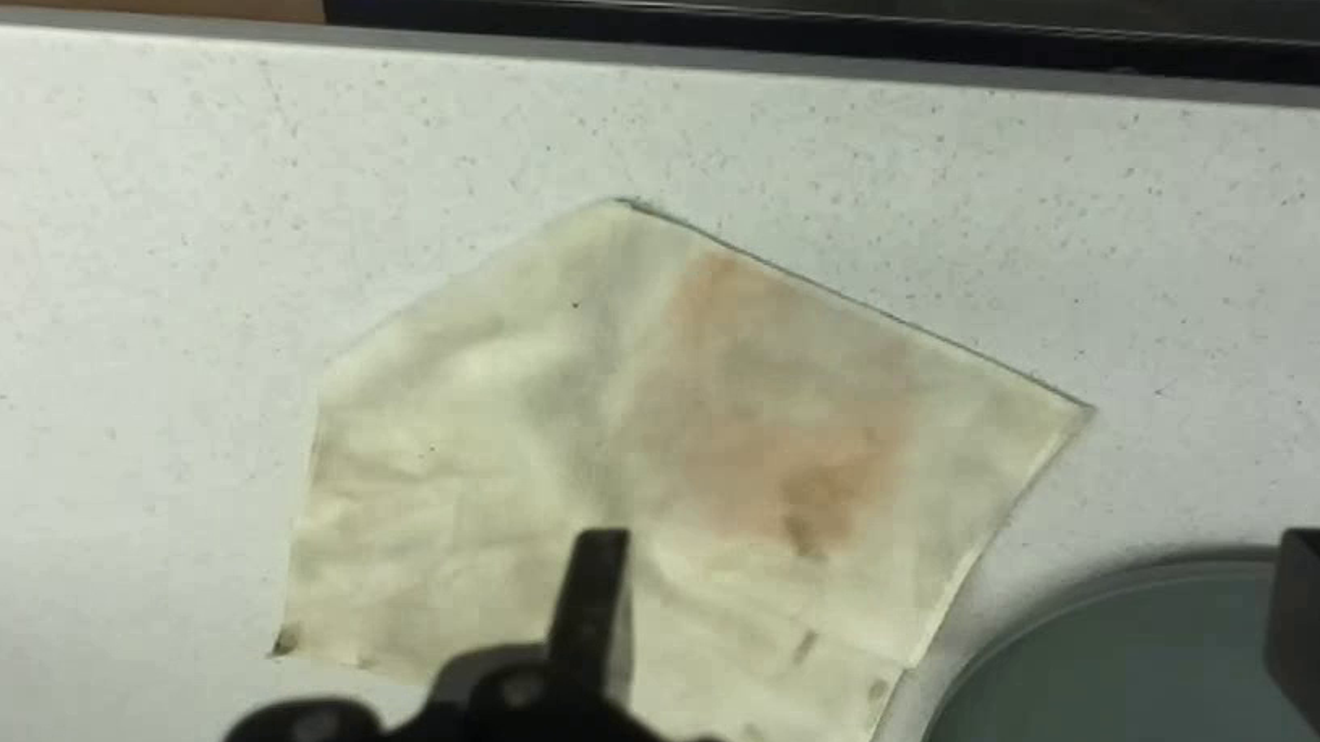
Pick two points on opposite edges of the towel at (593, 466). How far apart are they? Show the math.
Physical size ~ 28.8 cm
Edge pixels: (321, 393), (971, 569)
Size in pixels = sqrt((971 - 321)**2 + (569 - 393)**2) = 673 px
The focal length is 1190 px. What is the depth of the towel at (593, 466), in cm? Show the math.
Depth = focal length * physical size / size in pixels = 1190 * 28.8 / 673 = 50.9 cm
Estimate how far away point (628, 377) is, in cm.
47.9
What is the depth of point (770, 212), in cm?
43.4
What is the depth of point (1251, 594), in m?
0.477
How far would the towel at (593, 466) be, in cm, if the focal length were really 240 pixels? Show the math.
Depth = focal length * physical size / size in pixels = 240 * 28.8 / 673 = 10.3 cm
